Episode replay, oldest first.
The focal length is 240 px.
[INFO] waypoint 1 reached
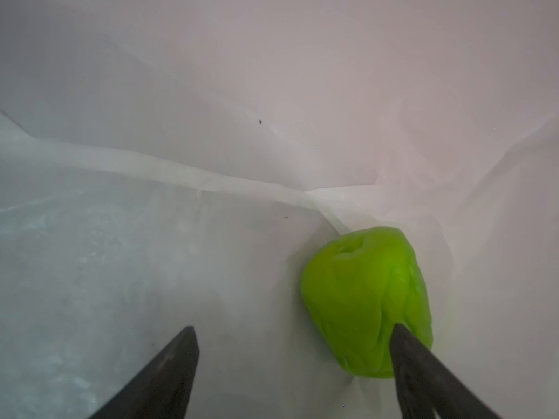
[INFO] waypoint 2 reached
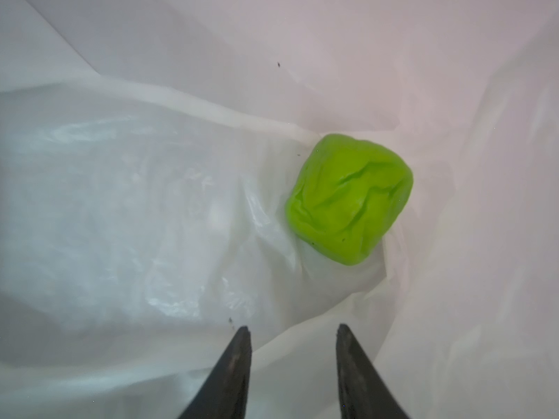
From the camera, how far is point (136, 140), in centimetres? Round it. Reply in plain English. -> About 16 cm from the camera.
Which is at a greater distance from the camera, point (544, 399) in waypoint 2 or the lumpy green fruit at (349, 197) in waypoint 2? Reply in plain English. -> Point (544, 399) in waypoint 2 sits farther back.
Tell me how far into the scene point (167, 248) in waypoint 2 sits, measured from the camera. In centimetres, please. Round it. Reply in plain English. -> I'd estimate 15 cm.
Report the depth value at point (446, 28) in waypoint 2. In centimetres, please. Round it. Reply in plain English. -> Roughly 28 cm from the viewpoint.
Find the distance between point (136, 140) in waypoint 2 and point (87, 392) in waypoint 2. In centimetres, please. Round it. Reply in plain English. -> About 13 cm.
